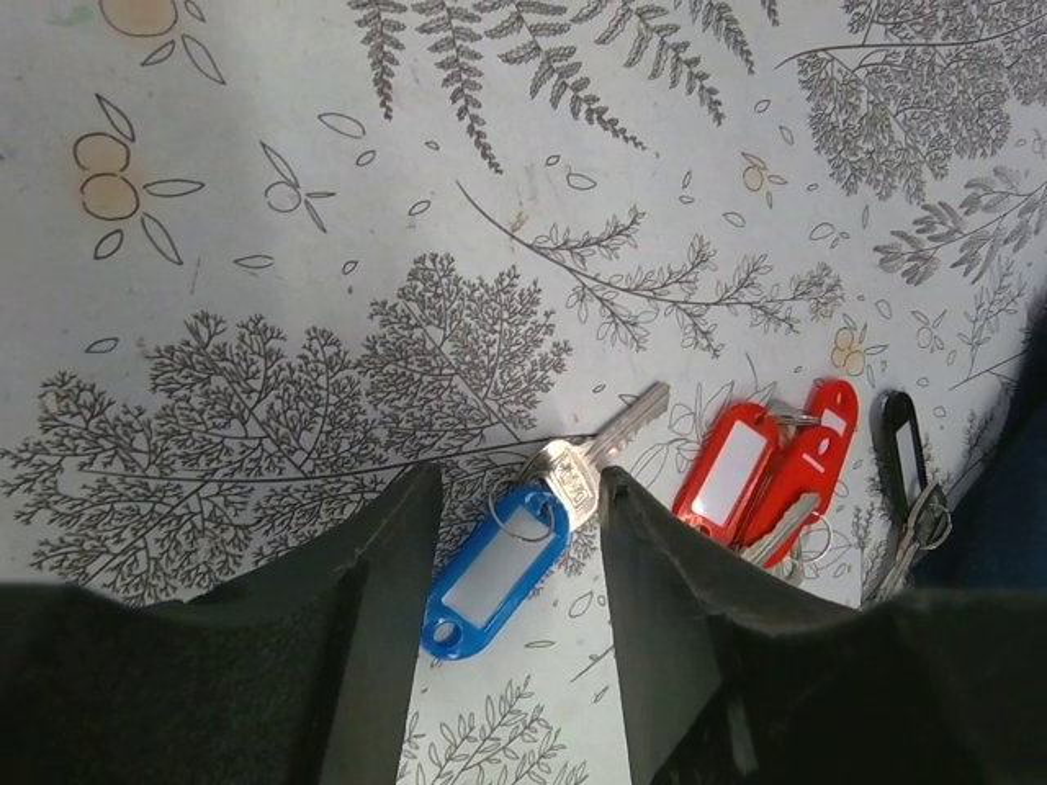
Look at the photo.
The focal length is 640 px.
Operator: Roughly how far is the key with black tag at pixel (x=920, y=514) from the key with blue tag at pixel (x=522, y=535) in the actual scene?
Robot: About 0.152 meters.
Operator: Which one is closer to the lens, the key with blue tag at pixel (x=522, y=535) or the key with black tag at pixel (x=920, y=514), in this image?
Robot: The key with blue tag.
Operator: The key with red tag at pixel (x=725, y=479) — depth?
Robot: About 0.185 meters.
